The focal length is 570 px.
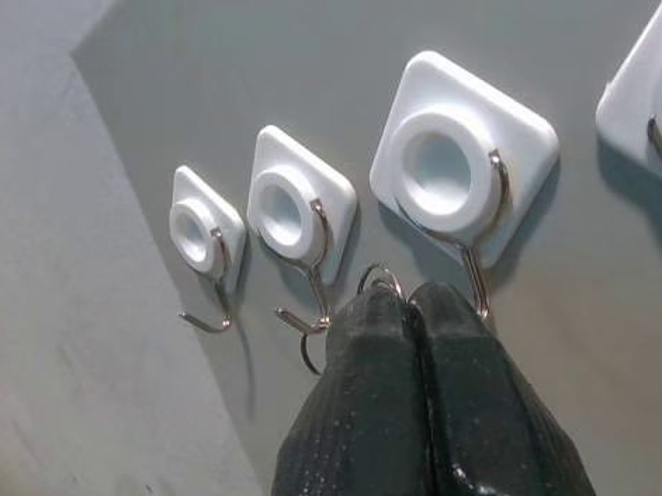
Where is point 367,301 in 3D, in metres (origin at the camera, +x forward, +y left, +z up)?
(0.089, -0.006, -0.008)

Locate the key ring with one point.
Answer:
(377, 278)

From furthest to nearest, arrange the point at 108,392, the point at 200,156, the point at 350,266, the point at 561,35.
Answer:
the point at 108,392, the point at 200,156, the point at 350,266, the point at 561,35

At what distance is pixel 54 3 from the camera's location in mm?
257

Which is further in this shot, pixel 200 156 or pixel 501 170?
pixel 200 156

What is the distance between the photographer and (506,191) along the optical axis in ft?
0.392

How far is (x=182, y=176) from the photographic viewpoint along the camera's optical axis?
0.710ft

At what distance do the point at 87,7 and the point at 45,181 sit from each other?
0.152 meters

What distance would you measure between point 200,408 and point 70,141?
0.499 ft

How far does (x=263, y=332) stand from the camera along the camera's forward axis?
0.722 feet

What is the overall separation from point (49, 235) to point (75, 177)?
9.4 centimetres

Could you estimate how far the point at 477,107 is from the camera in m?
0.118

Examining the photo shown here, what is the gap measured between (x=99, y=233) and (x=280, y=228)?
18.3cm

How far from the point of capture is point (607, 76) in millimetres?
100

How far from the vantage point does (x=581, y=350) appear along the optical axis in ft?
0.396

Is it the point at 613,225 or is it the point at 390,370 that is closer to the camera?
the point at 390,370

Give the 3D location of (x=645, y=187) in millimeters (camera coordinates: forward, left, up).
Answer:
(101, -57, 11)

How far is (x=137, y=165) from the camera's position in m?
0.256
